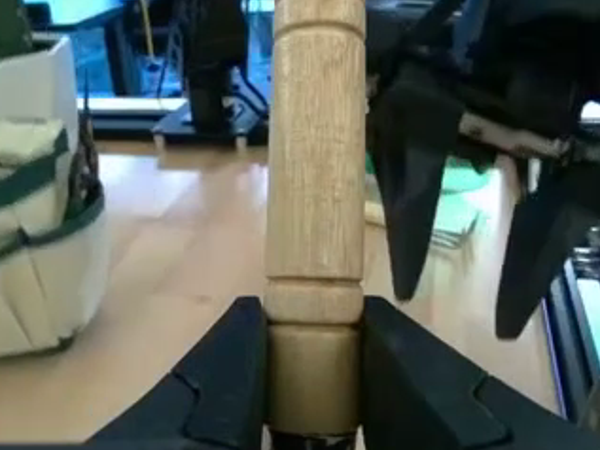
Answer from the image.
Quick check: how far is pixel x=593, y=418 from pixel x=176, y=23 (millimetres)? 588 mm
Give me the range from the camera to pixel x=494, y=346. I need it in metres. 0.415 m
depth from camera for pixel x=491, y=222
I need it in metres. 0.561 m
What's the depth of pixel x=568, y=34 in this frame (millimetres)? 230 mm
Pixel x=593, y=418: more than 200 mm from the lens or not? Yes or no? Yes
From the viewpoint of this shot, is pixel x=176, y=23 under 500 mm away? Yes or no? No
